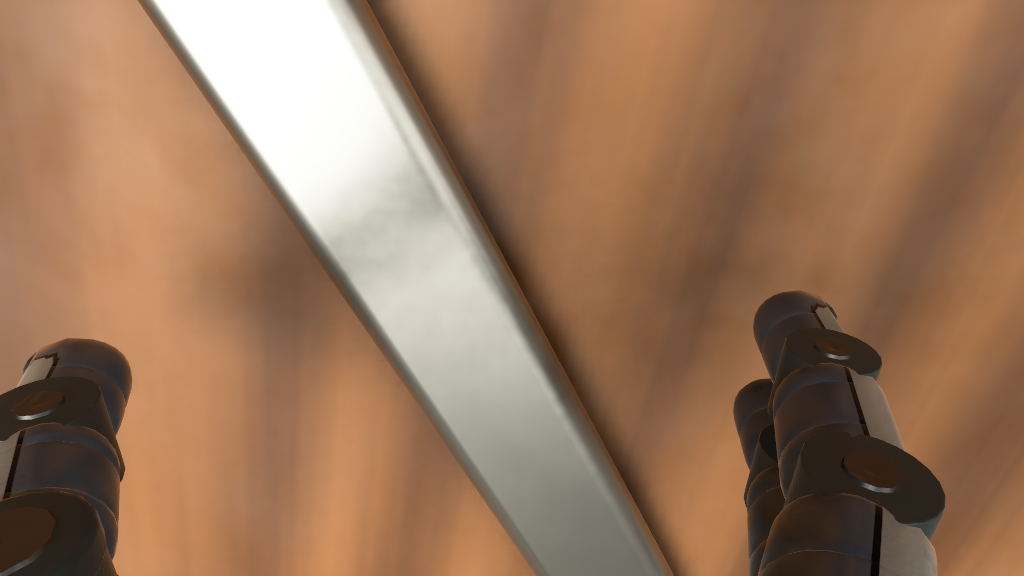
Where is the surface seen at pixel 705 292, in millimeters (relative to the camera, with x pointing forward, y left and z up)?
(149, -46, -1)

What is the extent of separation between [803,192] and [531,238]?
61 millimetres

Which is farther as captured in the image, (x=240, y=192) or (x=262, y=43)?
(x=240, y=192)

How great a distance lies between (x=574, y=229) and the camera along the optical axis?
0.14 m

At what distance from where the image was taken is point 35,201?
0.426 feet

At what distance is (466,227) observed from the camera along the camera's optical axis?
12.6cm

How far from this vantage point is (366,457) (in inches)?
6.52

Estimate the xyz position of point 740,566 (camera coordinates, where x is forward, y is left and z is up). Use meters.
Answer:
(0.194, -0.071, -0.086)

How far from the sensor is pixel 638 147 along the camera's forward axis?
0.435ft

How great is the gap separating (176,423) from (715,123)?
0.479 feet

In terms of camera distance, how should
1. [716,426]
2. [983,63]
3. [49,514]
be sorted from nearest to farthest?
[49,514], [983,63], [716,426]

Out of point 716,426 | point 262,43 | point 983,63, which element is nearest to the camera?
point 262,43

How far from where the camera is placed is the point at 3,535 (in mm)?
69

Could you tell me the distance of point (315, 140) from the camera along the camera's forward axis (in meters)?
0.12

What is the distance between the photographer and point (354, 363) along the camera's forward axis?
152 millimetres

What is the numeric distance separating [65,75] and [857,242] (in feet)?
0.56

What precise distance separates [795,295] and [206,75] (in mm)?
111

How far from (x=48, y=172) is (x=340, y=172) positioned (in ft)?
0.20

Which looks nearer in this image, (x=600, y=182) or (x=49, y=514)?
(x=49, y=514)

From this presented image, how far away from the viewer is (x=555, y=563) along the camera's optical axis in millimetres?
171

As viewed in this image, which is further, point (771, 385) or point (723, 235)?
point (723, 235)

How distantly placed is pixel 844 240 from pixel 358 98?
4.41 inches

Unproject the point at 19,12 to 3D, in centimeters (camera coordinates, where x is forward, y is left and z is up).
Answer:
(11.4, 9.0, 5.0)
